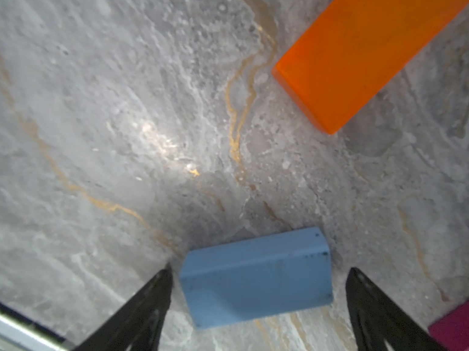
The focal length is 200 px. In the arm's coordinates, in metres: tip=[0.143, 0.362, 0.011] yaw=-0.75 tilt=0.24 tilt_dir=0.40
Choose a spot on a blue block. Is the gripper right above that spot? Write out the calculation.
Blue block: pixel (262, 277)
Spot straight below the gripper: (263, 282)
Error right in the picture ≈ -0.002 m
Error up in the picture ≈ 0.012 m
Picture right, in the arm's axes = (cos(yaw), sin(yaw)) = (cos(-0.75), sin(-0.75)) = (0.732, -0.682)
Picture up, in the arm's axes = (-sin(yaw), cos(yaw)) = (0.682, 0.732)
Move = error right · picture right + error up · picture up = -0.002 · (0.732, -0.682) + 0.012 · (0.682, 0.732) = (0.007, 0.010) m
New position = tip + move = (0.143, 0.362) + (0.007, 0.010) = (0.150, 0.372) m
Distance to move = √(0.007² + 0.010²) = 0.012 m
Lined up (within 0.02 m)? 0.012 < 0.02, so yes
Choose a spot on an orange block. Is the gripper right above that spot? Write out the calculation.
Orange block: pixel (376, 24)
Spot straight below the gripper: (263, 282)
Error right in the picture ≈ 0.032 m
Error up in the picture ≈ 0.096 m
Picture right, in the arm's axes = (cos(yaw), sin(yaw)) = (cos(-0.75), sin(-0.75)) = (0.732, -0.682)
Picture up, in the arm's axes = (-sin(yaw), cos(yaw)) = (0.682, 0.732)
Move = error right · picture right + error up · picture up = 0.032 · (0.732, -0.682) + 0.096 · (0.682, 0.732) = (0.089, 0.048) m
New position = tip + move = (0.143, 0.362) + (0.089, 0.048) = (0.232, 0.410) m
Distance to move = √(0.089² + 0.048²) = 0.101 m
Lined up (within 0.02 m)? 0.101 ≥ 0.02, so no
